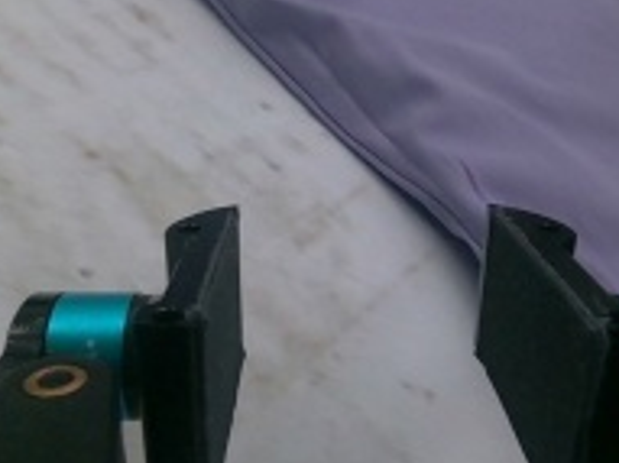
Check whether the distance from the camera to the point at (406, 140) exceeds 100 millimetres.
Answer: Yes.
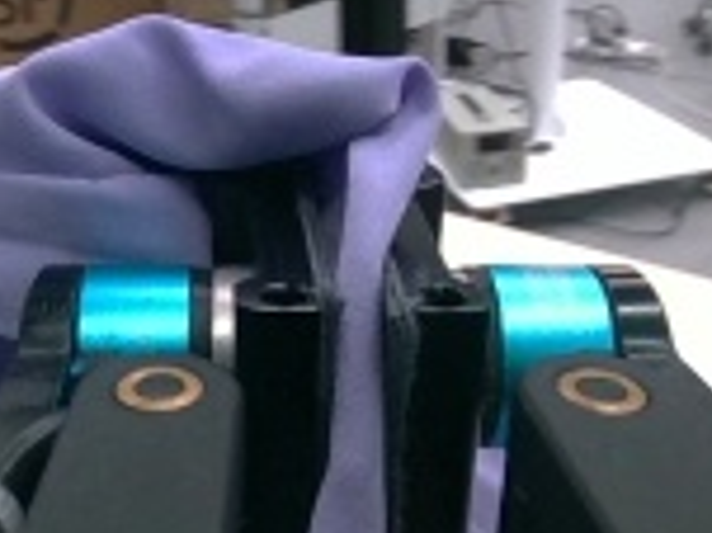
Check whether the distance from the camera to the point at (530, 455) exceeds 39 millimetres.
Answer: Yes.
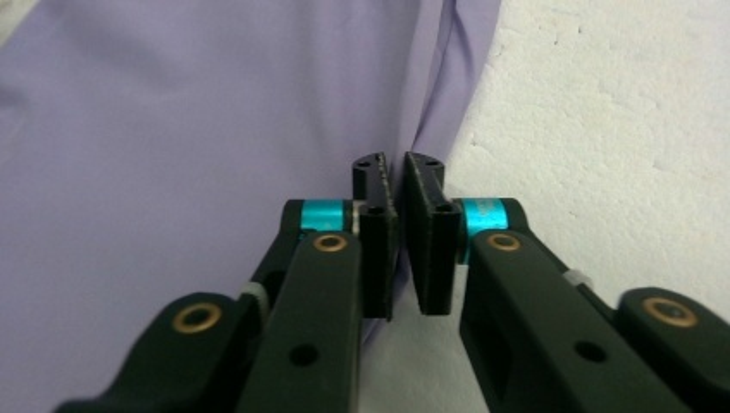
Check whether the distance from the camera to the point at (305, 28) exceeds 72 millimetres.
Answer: Yes.
